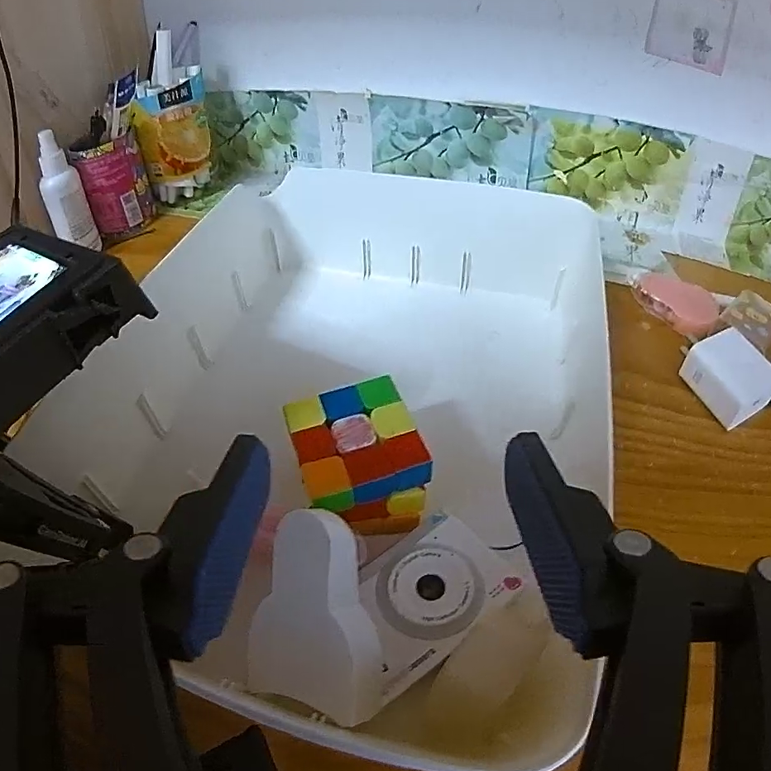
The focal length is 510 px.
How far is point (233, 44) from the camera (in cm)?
46.6
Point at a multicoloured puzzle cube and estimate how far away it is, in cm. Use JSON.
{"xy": [365, 461], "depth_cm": 21.0}
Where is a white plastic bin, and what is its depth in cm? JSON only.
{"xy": [466, 293], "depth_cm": 37.8}
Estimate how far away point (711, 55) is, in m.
0.326
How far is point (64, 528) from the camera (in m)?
0.145
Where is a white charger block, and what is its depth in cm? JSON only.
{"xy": [723, 368], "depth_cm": 27.2}
